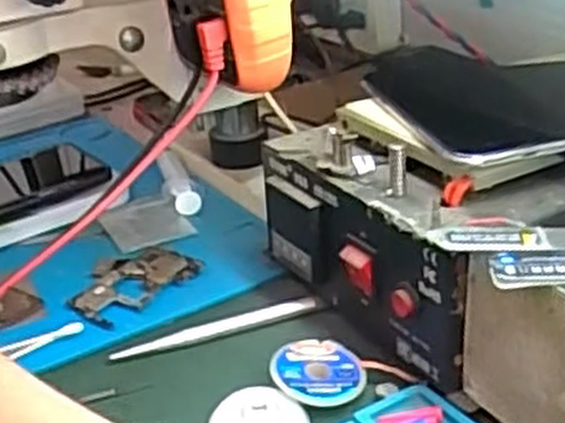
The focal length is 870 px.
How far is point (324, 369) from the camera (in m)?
0.42
